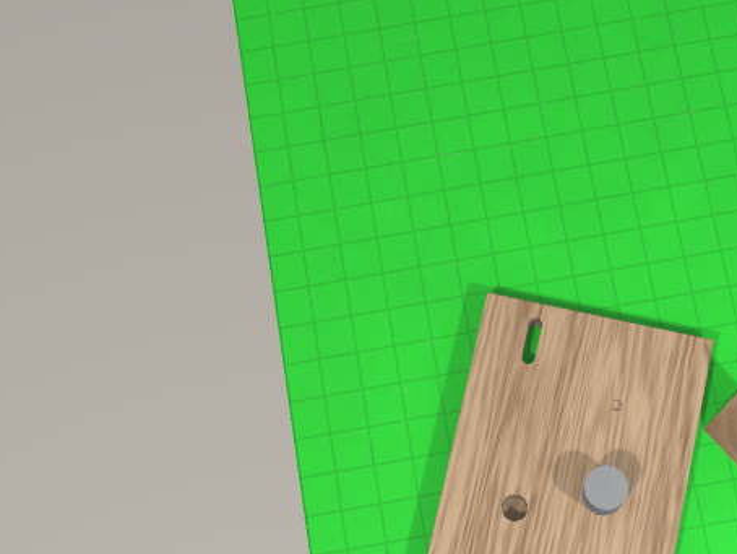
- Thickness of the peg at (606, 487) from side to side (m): 0.027 m
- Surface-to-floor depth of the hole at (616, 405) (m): 0.004 m
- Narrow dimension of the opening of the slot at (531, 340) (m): 0.009 m
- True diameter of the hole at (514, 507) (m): 0.017 m
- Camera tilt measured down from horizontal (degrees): 74 degrees
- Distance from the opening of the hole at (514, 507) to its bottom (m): 0.020 m
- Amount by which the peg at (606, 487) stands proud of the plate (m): 0.037 m
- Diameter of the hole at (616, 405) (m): 0.008 m
